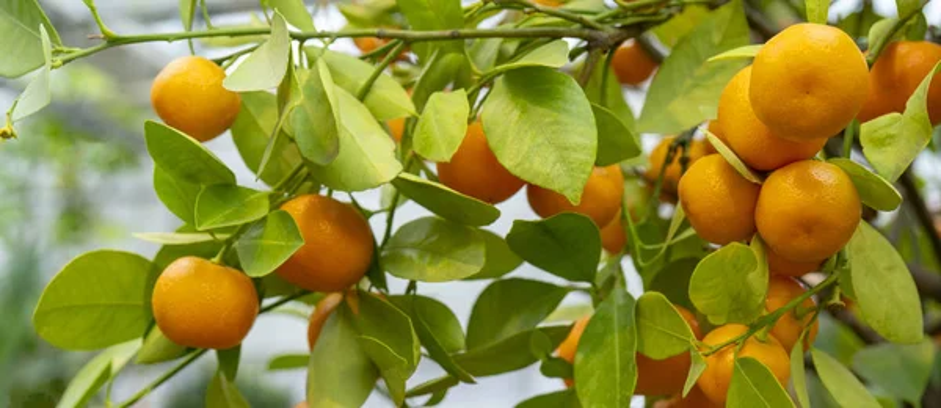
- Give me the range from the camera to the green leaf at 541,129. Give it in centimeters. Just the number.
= 58.5
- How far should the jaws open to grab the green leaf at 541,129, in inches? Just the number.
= 1.6
